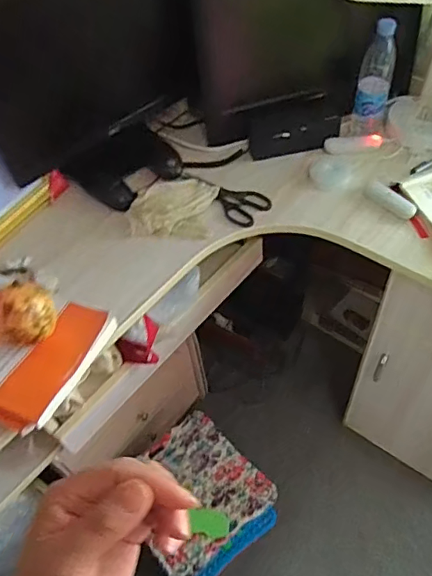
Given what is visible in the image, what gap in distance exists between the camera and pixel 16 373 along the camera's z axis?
783 millimetres

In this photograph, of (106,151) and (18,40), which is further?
(106,151)

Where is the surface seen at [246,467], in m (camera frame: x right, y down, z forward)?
(0.079, 0.459, 1.199)

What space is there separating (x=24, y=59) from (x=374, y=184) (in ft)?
2.184

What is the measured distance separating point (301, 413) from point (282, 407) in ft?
0.217

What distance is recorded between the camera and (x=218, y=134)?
3.798ft

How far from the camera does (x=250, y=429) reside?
159.9 centimetres

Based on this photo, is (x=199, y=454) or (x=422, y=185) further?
(x=199, y=454)

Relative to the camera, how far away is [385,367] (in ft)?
3.799

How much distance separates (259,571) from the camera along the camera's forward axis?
1276 mm

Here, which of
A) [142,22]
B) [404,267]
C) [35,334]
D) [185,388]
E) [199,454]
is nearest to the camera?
[35,334]

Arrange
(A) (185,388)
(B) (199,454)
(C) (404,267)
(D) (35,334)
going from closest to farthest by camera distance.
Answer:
1. (D) (35,334)
2. (C) (404,267)
3. (B) (199,454)
4. (A) (185,388)

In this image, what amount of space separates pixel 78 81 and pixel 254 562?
1234mm

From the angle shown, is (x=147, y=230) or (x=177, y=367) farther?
(x=177, y=367)

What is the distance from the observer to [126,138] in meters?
1.148

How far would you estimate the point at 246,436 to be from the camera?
1593 millimetres

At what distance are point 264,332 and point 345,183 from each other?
2.360 ft

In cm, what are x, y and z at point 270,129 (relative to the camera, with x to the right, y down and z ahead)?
(12.0, -32.2, 112.7)

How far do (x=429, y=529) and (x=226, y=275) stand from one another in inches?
39.18

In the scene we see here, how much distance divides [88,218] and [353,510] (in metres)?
1.116

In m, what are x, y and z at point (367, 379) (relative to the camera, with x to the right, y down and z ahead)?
(0.392, 0.238, 1.232)

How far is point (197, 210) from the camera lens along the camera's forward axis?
3.297 feet

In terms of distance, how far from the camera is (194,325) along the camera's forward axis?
106.0 cm
